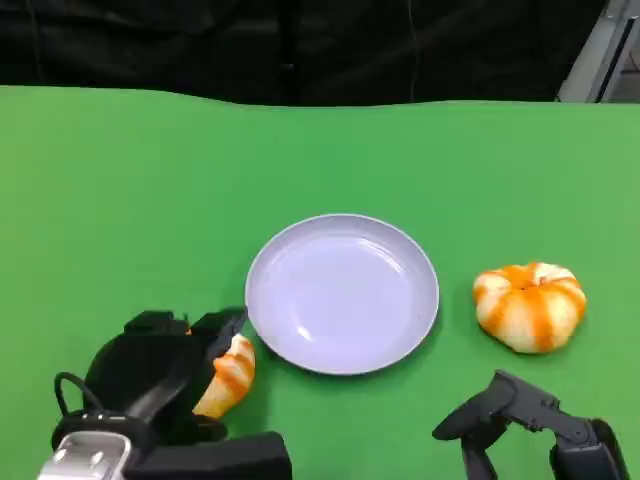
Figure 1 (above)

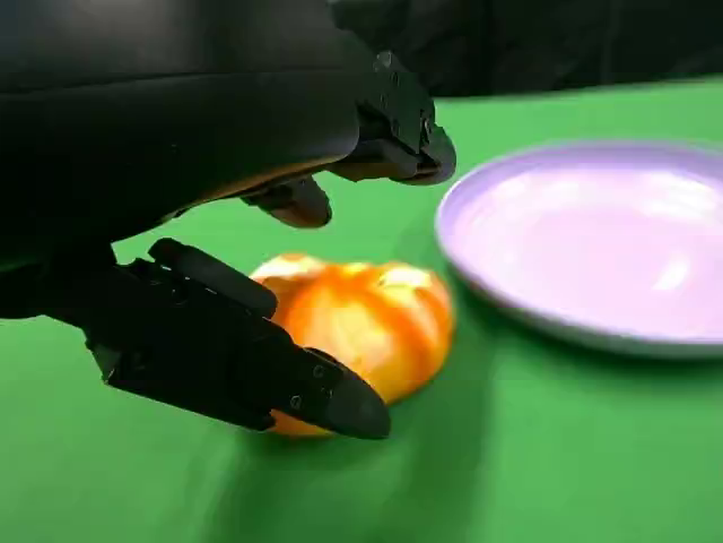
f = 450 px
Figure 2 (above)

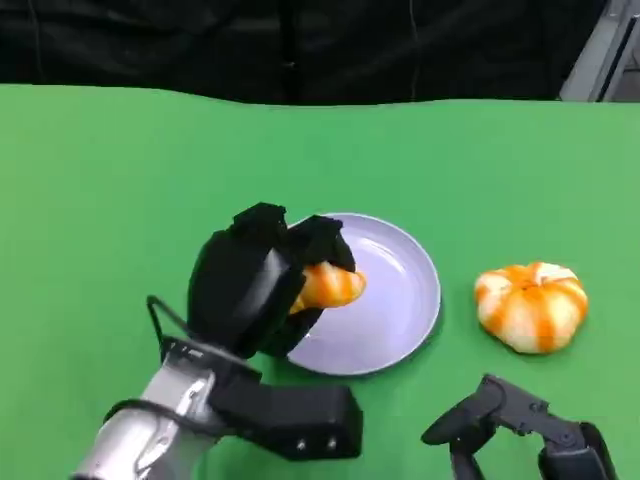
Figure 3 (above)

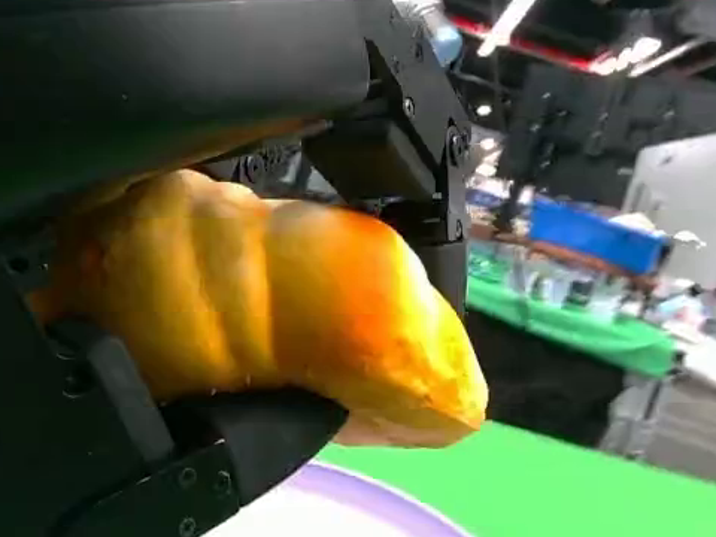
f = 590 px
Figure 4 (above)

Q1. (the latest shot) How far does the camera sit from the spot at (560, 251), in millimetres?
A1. 1064 mm

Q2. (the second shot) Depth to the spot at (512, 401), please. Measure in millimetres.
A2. 178 mm

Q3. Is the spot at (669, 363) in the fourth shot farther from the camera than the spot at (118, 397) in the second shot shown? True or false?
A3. true

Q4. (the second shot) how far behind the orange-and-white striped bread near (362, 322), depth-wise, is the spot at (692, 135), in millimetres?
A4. 193 mm

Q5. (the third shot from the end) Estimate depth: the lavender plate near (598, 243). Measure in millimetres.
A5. 251 mm

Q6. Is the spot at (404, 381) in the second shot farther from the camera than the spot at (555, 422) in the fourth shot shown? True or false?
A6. false

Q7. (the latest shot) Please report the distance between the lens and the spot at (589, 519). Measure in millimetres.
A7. 401 mm

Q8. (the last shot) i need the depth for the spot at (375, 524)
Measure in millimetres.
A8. 299 mm

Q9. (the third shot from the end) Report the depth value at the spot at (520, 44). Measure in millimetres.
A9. 855 mm

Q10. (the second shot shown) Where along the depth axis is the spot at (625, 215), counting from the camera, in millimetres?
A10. 268 mm

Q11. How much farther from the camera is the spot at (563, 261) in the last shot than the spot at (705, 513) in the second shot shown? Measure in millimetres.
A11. 936 mm

